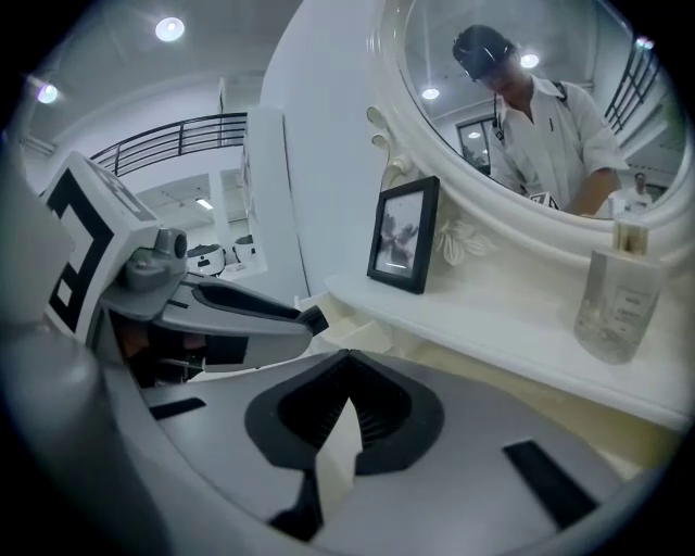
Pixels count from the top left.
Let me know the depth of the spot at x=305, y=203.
About 82.4 cm.
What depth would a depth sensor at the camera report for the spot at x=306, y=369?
About 7.7 cm.
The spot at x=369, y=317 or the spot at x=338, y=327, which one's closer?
The spot at x=369, y=317.
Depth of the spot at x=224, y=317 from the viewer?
About 7.4 cm.
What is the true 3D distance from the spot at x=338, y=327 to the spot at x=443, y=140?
About 35.5 cm.
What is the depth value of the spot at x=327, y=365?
About 8.2 cm.
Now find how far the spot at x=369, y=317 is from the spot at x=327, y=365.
About 12.0 cm.
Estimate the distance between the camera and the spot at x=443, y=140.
About 18.3 cm.
